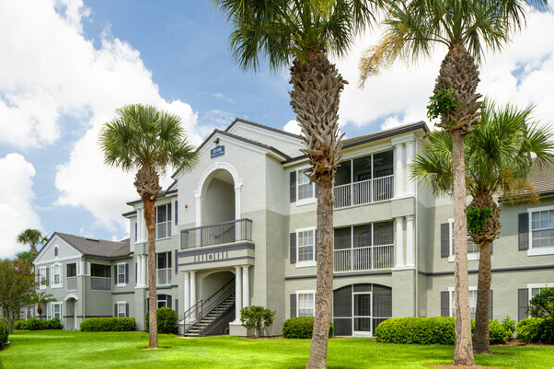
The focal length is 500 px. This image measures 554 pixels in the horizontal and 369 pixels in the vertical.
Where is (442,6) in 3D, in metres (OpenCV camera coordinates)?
(4.02, -4.32, 12.13)

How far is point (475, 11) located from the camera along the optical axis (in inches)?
503

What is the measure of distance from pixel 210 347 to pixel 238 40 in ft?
36.6

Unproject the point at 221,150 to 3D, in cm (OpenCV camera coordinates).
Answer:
(-311, -190, 2781)

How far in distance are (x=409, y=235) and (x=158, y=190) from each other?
10777 mm

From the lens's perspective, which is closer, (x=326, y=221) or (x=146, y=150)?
(x=326, y=221)

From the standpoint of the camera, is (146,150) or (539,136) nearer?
(539,136)

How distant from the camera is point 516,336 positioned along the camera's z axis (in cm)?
1887

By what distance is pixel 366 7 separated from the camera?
42.5 feet

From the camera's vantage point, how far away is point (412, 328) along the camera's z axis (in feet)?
63.1

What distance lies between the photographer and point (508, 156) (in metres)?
14.4

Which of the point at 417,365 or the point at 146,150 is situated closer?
the point at 417,365

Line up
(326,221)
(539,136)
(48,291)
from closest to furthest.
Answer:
(326,221) < (539,136) < (48,291)

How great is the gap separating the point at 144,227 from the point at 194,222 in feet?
21.8

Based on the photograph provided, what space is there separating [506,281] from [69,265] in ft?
113

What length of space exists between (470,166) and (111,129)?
12684 millimetres

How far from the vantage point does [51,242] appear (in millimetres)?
43424

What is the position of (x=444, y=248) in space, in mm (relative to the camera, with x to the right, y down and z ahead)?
(7441, 2871, 22179)

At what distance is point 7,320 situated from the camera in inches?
1127

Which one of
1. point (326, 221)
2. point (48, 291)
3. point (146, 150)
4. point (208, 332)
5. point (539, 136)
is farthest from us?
point (48, 291)

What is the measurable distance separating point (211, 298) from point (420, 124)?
47.8 feet

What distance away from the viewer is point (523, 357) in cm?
1360

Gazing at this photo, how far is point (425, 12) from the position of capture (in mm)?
13057
